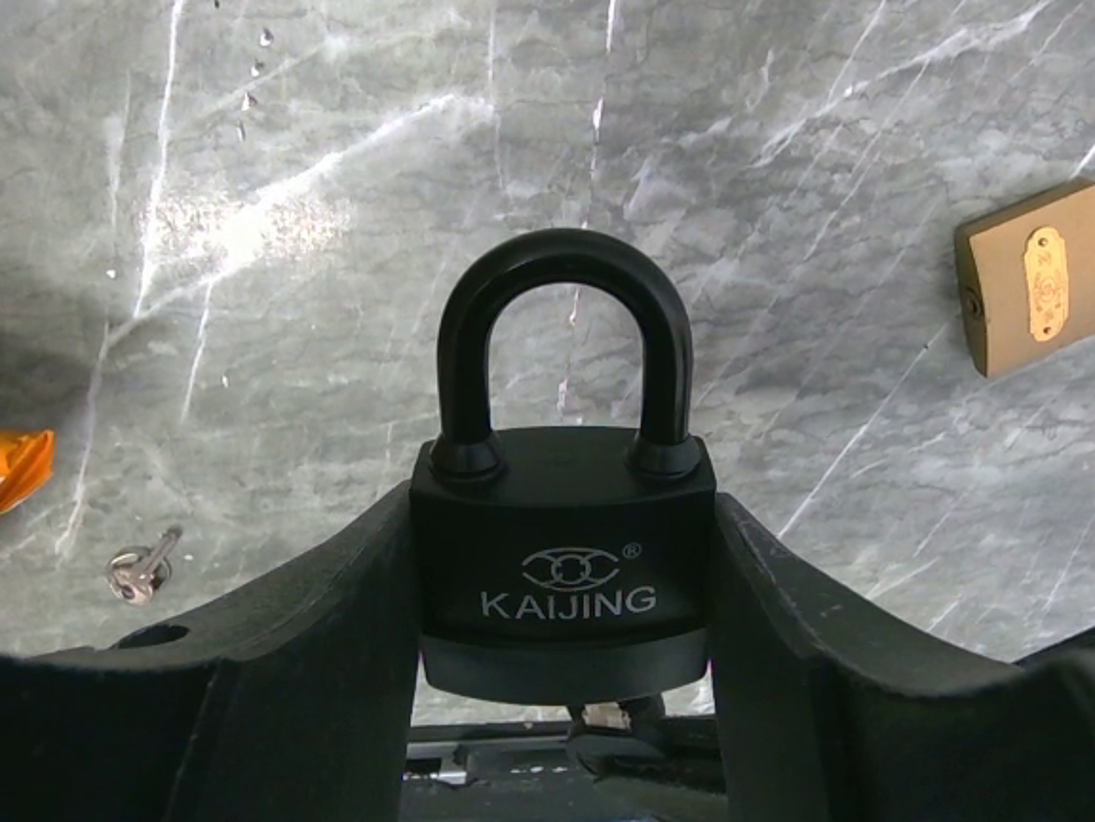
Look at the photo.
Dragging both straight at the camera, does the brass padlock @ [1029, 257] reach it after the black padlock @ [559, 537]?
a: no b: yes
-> b
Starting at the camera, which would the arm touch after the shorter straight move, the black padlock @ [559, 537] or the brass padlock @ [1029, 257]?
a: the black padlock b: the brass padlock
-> a
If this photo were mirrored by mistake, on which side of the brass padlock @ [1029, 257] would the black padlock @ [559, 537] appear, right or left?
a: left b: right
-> b
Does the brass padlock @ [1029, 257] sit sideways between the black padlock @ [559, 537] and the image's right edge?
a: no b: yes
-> b
